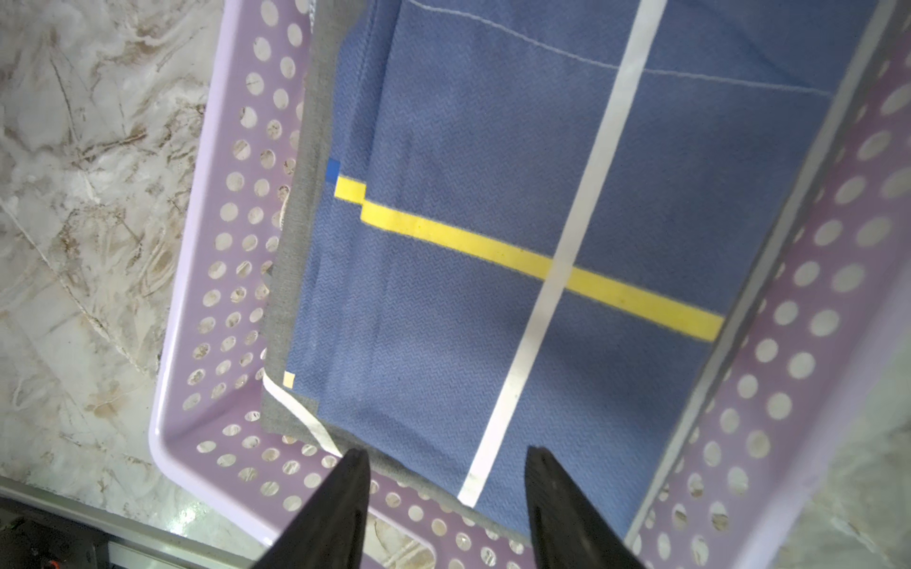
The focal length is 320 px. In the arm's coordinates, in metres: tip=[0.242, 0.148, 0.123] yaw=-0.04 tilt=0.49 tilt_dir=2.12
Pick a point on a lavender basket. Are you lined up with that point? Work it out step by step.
Lavender basket: pixel (236, 247)
Spot straight below the gripper: (481, 400)
Offset right in the picture ~ -0.131 m
Offset up in the picture ~ 0.063 m
Picture right, in the arm's axes = (cos(yaw), sin(yaw)) = (cos(-0.04), sin(-0.04)) = (0.999, -0.040)
Picture up, in the arm's axes = (-sin(yaw), cos(yaw)) = (0.040, 0.999)
Move = offset right * picture right + offset up * picture up = -0.131 * (0.999, -0.040) + 0.063 * (0.040, 0.999) = (-0.128, 0.068) m
New position = tip + move = (0.242, 0.148) + (-0.128, 0.068) = (0.114, 0.216) m
Length of the move = sqrt((-0.128)**2 + 0.068**2) = 0.145 m
Lined up (within 0.02 m)? 0.145 >= 0.02, so no
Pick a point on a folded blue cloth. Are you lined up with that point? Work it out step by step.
Folded blue cloth: pixel (492, 171)
Spot straight below the gripper: (481, 400)
Offset right in the picture ~ 0.004 m
Offset up in the picture ~ 0.090 m
Picture right, in the arm's axes = (cos(yaw), sin(yaw)) = (cos(-0.04), sin(-0.04)) = (0.999, -0.040)
Picture up, in the arm's axes = (-sin(yaw), cos(yaw)) = (0.040, 0.999)
Move = offset right * picture right + offset up * picture up = 0.004 * (0.999, -0.040) + 0.090 * (0.040, 0.999) = (0.008, 0.090) m
New position = tip + move = (0.242, 0.148) + (0.008, 0.090) = (0.250, 0.238) m
Length of the move = sqrt(0.008**2 + 0.090**2) = 0.090 m
Lined up (within 0.02 m)? 0.090 >= 0.02, so no
